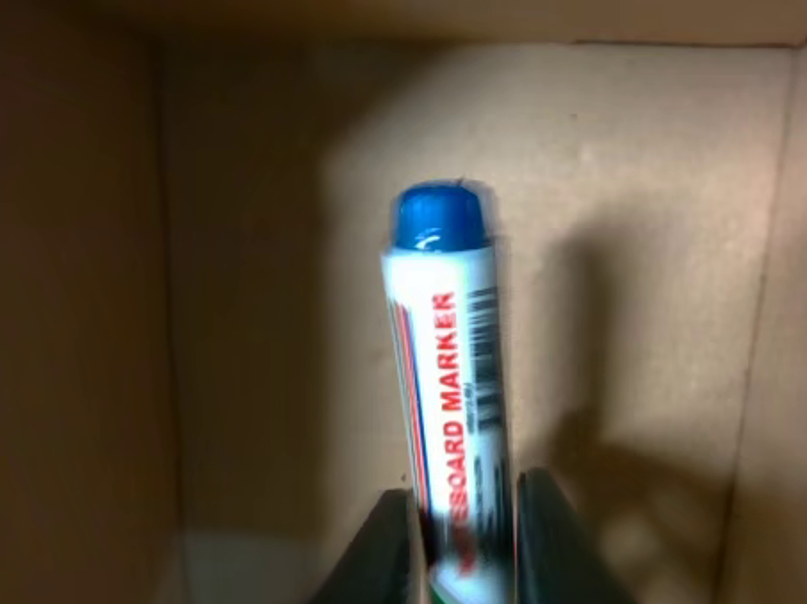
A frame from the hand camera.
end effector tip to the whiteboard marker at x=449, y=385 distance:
3.2 centimetres.
